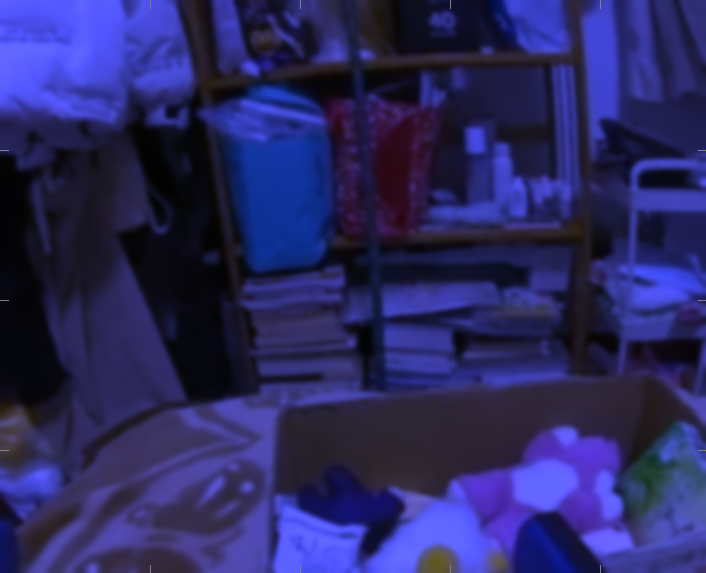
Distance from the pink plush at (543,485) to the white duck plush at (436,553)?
approximately 5.4 inches
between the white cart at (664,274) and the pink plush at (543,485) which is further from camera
the white cart
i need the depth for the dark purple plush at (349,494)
approximately 11.6 inches
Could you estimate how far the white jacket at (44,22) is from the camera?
approximately 26.5 inches
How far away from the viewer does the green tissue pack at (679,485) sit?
approximately 10.5 inches
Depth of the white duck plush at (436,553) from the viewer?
approximately 8.0 inches
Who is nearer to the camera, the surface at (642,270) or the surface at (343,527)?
the surface at (343,527)
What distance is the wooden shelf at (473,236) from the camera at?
approximately 43.6 inches
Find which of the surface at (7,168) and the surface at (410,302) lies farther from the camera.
the surface at (410,302)
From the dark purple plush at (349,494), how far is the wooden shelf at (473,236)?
approximately 34.2 inches
